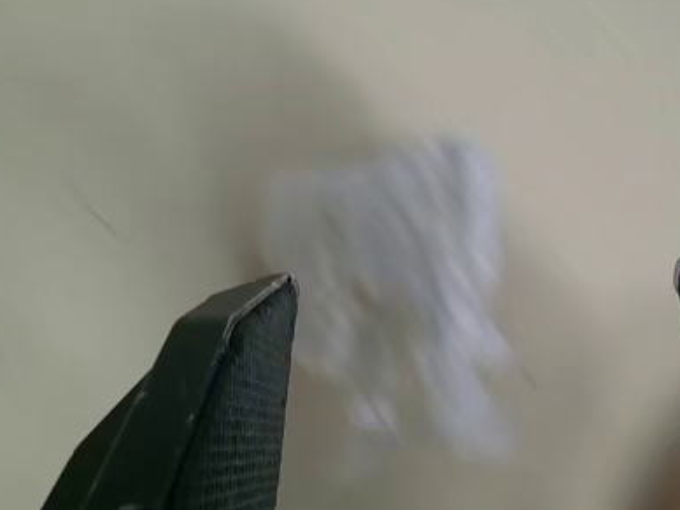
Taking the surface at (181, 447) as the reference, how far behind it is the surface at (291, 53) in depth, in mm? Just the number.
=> 133
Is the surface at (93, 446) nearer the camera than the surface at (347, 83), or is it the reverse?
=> surface at (93, 446)
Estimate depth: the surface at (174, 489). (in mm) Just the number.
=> 61
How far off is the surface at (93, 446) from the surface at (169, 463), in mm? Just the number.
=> 10
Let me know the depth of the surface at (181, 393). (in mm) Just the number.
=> 69
